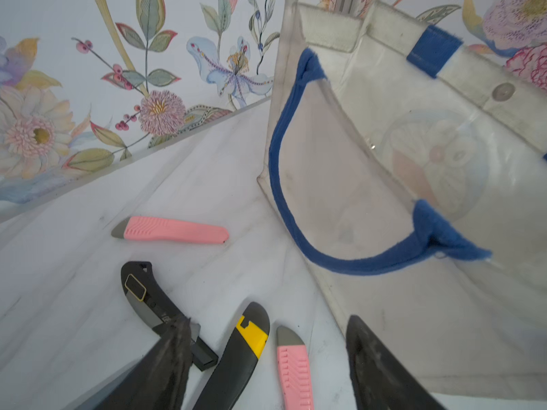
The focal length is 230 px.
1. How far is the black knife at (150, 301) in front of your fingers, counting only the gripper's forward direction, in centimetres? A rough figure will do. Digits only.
13
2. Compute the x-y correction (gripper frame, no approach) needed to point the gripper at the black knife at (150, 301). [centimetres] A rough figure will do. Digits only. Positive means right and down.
(-14, 13)
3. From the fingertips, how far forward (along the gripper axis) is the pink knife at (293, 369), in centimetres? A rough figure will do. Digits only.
8
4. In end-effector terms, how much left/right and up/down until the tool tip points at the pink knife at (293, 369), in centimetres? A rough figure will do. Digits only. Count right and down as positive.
(3, 18)
